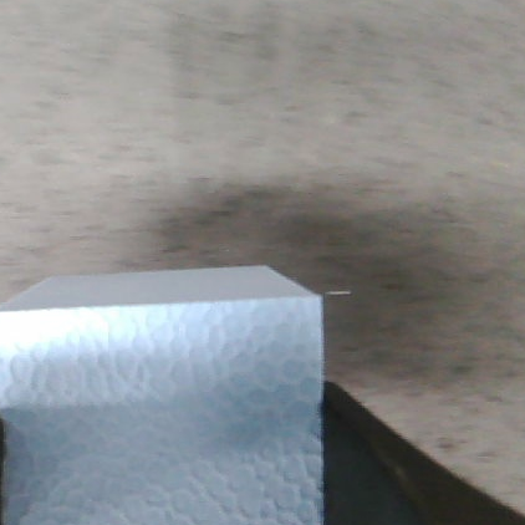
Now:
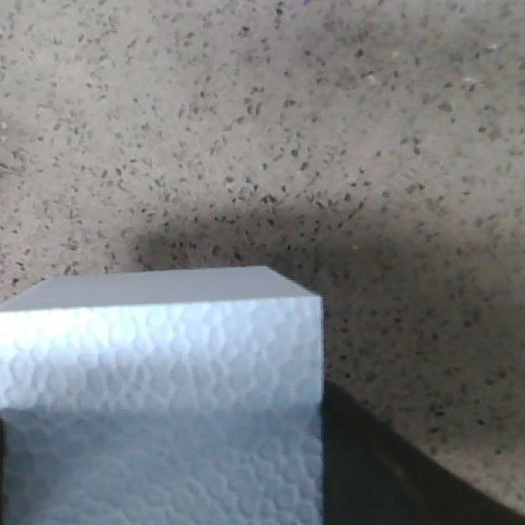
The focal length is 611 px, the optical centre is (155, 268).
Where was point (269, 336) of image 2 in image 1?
moved
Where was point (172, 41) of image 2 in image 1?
out of view
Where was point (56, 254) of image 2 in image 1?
out of view
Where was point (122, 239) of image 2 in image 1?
out of view
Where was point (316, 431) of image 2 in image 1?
on the gripper
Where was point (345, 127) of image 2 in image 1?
out of view
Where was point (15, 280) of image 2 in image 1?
out of view
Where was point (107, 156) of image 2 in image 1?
out of view
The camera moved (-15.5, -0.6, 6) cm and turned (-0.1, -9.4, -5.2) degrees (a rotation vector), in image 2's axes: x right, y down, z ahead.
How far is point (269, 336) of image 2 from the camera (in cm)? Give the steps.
In image 1: it moved, so can't triangulate
Depth by eye ≈ 10.8 cm
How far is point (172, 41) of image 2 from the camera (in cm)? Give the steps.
In image 1: out of view, so can't triangulate
Depth by eye ≈ 20.8 cm
